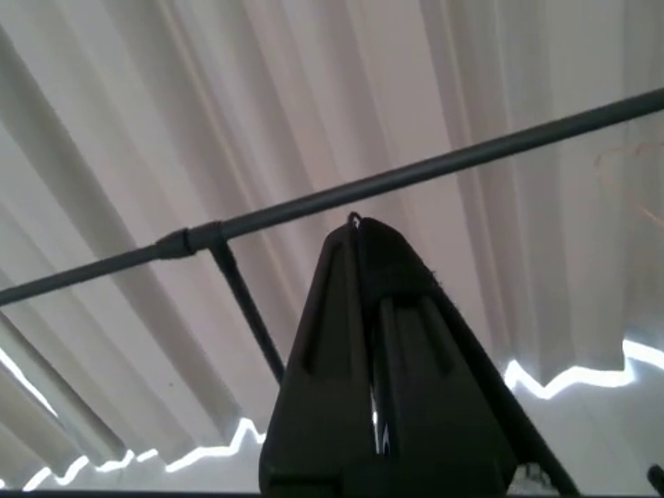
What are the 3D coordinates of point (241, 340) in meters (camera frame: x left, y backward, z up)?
(0.277, -1.343, -0.279)

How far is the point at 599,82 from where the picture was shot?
95.5cm

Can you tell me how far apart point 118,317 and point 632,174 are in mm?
1386

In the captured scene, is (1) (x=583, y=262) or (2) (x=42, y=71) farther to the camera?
(1) (x=583, y=262)

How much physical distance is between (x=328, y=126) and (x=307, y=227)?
26.6cm

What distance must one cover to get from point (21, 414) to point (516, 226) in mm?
1704

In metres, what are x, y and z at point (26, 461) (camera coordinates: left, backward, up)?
(1.157, -1.637, -0.805)

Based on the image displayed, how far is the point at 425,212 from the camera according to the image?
1114 millimetres

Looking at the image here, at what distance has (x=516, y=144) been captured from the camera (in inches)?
19.17

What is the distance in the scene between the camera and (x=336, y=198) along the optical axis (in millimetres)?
509

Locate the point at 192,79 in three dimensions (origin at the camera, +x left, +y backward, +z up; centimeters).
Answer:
(29.6, -93.8, 35.8)

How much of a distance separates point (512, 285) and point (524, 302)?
73mm

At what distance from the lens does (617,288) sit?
1.263 m

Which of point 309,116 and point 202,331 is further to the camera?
point 202,331

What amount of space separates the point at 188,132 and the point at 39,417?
1.218 m

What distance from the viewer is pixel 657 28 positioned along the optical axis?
3.006ft

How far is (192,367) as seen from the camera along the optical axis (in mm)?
1407

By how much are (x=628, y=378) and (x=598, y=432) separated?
0.693ft

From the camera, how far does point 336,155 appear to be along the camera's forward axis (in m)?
1.025

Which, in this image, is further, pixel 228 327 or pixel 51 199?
pixel 228 327

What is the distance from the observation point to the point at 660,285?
1277 millimetres
